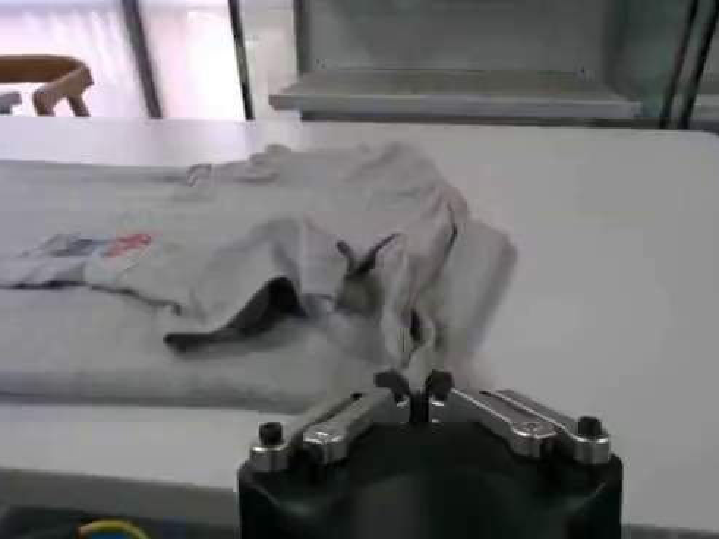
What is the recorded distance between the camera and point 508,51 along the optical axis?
139.6cm

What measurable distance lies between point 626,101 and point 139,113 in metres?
1.751

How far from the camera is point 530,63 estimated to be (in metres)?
1.397

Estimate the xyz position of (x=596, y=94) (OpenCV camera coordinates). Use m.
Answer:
(0.599, -0.442, 1.158)

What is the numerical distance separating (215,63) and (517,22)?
108.4cm

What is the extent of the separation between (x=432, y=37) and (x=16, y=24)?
1572 mm

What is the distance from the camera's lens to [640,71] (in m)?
1.114

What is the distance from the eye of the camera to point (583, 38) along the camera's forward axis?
53.02 inches

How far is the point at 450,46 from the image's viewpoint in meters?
1.417

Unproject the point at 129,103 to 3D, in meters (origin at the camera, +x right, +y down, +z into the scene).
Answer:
(-0.901, -0.653, 1.958)

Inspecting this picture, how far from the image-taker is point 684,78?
3.107ft

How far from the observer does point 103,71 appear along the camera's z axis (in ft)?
6.288

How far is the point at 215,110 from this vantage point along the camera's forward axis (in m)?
1.901

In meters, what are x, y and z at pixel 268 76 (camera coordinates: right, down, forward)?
(-0.229, -0.489, 1.241)

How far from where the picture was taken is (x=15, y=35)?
190.5 cm
